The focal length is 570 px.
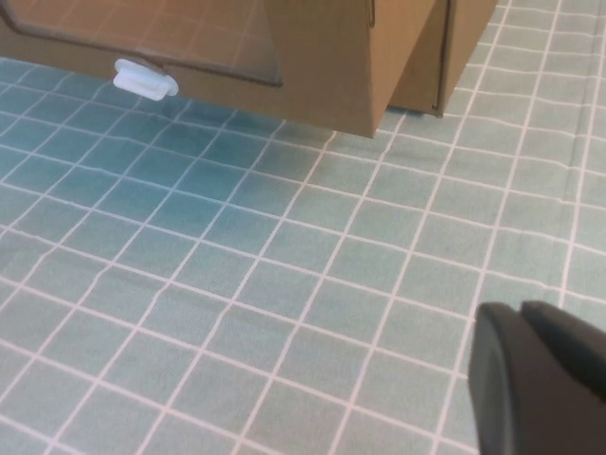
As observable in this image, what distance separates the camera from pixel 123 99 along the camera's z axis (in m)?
0.557

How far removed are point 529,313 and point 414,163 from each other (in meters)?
0.360

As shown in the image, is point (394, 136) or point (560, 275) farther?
point (394, 136)

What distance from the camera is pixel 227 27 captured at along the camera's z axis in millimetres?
282

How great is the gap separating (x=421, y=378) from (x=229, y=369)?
113 mm

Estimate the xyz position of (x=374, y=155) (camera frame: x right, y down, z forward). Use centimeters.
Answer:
(6.4, -6.4, 46.6)

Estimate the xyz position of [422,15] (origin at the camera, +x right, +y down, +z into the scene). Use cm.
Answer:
(7.4, -12.6, 33.4)

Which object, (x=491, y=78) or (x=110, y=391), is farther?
(x=491, y=78)

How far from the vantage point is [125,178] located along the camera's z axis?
18.73 inches

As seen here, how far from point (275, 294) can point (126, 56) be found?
0.172 metres

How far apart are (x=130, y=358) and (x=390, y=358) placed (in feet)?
0.524

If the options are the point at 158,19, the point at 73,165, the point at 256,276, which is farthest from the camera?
the point at 73,165

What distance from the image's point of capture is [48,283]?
405 millimetres

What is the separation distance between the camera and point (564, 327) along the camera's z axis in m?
0.098

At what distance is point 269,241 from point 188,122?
6.72 inches

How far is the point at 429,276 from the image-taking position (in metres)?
0.379

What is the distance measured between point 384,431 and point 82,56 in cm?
28.0

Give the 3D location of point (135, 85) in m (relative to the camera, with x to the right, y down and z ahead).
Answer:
(-0.090, -0.084, 0.325)

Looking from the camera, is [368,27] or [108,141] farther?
[108,141]

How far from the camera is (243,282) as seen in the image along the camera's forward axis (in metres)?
0.389

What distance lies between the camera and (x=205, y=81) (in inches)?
12.24

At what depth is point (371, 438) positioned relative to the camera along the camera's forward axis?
308 mm

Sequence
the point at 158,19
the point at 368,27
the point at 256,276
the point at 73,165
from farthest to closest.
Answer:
the point at 73,165 > the point at 256,276 > the point at 158,19 > the point at 368,27
